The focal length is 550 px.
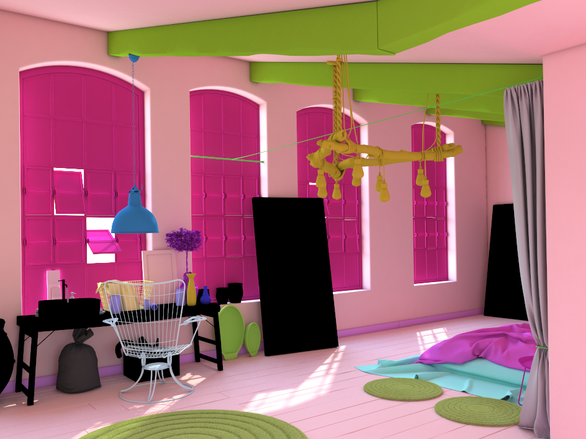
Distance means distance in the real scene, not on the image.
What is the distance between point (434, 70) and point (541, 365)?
281 centimetres

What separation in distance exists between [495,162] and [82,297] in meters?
8.27

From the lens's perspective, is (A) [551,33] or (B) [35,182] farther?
(B) [35,182]

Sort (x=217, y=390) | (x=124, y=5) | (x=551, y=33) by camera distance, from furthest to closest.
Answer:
1. (x=217, y=390)
2. (x=124, y=5)
3. (x=551, y=33)

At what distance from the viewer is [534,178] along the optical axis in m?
4.33

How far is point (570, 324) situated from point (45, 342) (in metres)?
5.28

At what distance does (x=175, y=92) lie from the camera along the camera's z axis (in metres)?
7.19

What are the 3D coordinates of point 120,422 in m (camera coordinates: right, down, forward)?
(-1.48, 1.74, 4.69)

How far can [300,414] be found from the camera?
4.99m

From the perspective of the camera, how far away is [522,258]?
427 centimetres

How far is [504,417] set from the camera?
15.6 ft

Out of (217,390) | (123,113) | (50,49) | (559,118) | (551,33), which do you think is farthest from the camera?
(123,113)

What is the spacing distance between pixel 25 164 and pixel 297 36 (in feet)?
13.4

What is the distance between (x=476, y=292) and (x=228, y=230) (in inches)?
224

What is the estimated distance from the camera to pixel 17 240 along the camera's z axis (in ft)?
19.7

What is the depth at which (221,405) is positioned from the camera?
5.31 m

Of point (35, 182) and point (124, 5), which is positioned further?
point (35, 182)

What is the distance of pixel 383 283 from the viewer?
9382 mm

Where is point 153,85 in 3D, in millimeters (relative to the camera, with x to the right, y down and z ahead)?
(-1764, -1692, 7008)

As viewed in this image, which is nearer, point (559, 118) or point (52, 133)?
point (559, 118)

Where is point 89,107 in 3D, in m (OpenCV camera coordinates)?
(-2.48, -1.36, 6.74)

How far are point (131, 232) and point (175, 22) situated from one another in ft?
7.27

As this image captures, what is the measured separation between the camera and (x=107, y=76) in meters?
6.86
